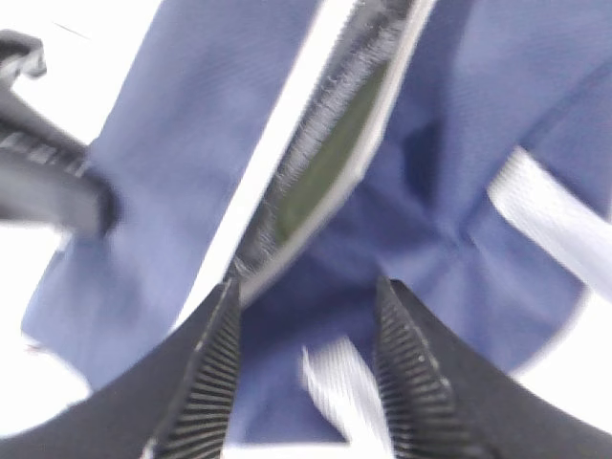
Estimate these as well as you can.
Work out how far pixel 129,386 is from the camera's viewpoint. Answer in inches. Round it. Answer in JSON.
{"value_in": 3}
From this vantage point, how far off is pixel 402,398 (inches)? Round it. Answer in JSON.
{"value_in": 4}
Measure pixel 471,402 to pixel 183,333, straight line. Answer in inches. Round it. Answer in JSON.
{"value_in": 2}
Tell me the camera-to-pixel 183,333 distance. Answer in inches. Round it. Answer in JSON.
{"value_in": 4}
